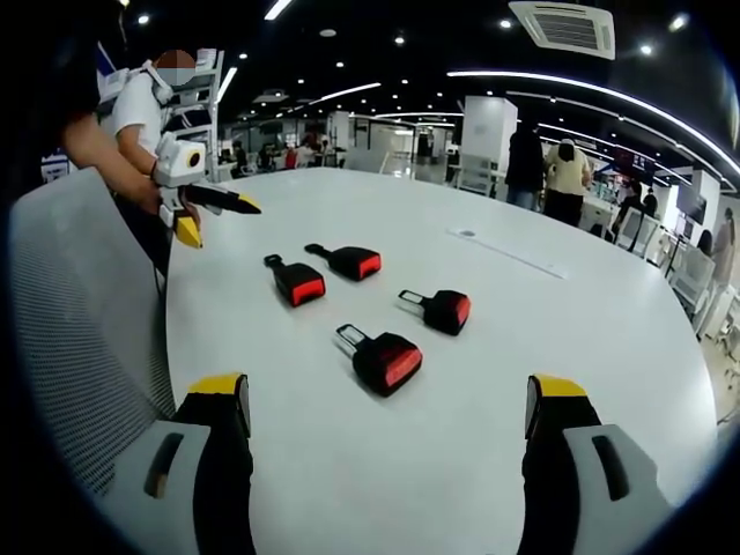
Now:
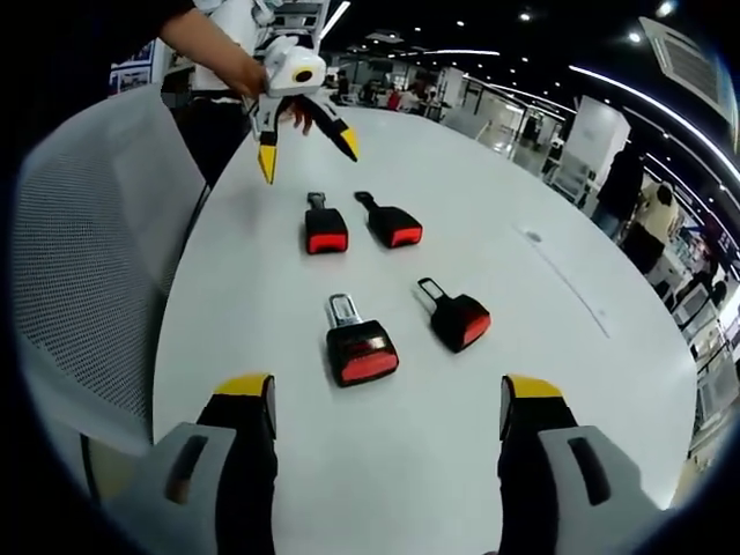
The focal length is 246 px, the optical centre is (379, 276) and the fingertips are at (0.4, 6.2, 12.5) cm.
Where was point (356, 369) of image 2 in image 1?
[395, 372]
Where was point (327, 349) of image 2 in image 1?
[356, 373]
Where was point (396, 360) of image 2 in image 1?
[419, 353]
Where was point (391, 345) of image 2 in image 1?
[411, 343]
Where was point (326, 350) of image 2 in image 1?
[356, 374]
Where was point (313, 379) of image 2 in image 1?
[359, 400]
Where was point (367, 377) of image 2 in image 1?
[404, 376]
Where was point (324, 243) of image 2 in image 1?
[305, 292]
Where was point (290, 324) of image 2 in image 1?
[311, 365]
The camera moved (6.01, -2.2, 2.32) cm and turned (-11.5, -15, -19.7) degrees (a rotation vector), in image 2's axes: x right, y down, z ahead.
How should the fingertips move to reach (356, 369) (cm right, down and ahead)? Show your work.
Match in image 1: (395, 372)
Lens distortion: small
With the camera's turn undone = (395, 372) rotated by (11.5, 15, 19.7) degrees = (433, 332)
Disparity in x = 433 - 356 = 77 px
Pixels from centre = 433 - 379 = 54 px
Depth = (focal length * move right - pixels from centre * move ahead) / disparity = (246 * 6.01 - 54 * 2.32) / 77 = (1478.46 - 125.28) / 77 = 1353.18 / 77 = 17.6 cm
Right of the camera: about -1.7 cm
Down from the camera: about 7.1 cm
From the fingertips = (right, down, depth) - fingertips = (-1.7, 7.1, 17.6) - (0.4, 6.2, 12.5) = (-2.1, 0.9, 5.1) cm
Between the fingers? no
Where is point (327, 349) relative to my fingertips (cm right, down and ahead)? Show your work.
Match in image 1: (356, 373)
Lens distortion: small
With the camera's turn undone = (356, 373) rotated by (11.5, 15, 19.7) degrees = (398, 318)
Disparity in x = 398 - 327 = 71 px
Pixels from centre = 398 - 379 = 19 px
Depth = (focal length * move right - pixels from centre * move ahead) / disparity = (246 * 6.01 - 19 * 2.32) / 71 = (1478.46 - 44.08) / 71 = 1434.38 / 71 = 20.2 cm
Right of the camera: about -4.5 cm
Down from the camera: about 6.4 cm
From the fingertips = (right, down, depth) - fingertips = (-4.5, 6.4, 20.2) - (0.4, 6.2, 12.5) = (-4.9, 0.2, 7.7) cm
Between the fingers? no
